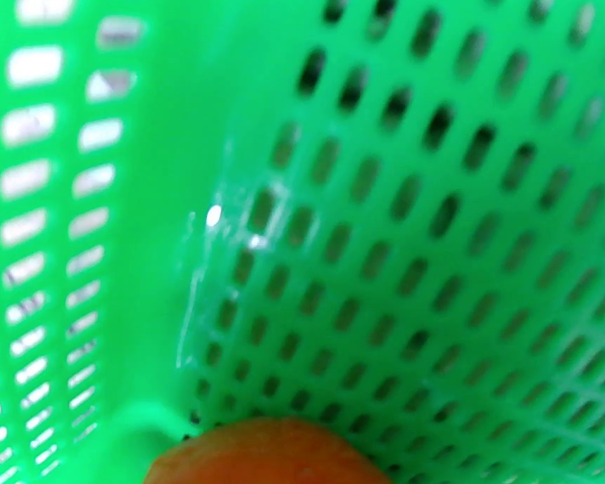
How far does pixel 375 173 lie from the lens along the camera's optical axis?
7.2 cm

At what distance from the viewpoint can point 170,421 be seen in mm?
111

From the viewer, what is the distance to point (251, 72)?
0.229 ft

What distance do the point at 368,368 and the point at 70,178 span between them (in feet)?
0.204

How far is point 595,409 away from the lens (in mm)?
79

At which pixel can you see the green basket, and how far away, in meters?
(438, 165), 0.069 meters

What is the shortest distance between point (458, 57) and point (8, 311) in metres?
0.078

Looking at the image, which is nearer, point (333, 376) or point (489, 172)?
point (489, 172)

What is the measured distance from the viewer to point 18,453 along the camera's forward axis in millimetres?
80

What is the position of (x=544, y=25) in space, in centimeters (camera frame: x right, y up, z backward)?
(3.5, 3.1, -5.5)

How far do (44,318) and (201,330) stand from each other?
3.3 centimetres

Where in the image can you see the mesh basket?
[475, 200]

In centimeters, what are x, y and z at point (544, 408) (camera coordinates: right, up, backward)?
(5.0, -3.3, -8.2)

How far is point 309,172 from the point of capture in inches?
2.92

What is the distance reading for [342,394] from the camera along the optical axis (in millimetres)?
92

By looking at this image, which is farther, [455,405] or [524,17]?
[455,405]

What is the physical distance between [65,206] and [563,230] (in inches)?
3.06

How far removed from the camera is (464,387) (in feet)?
0.277
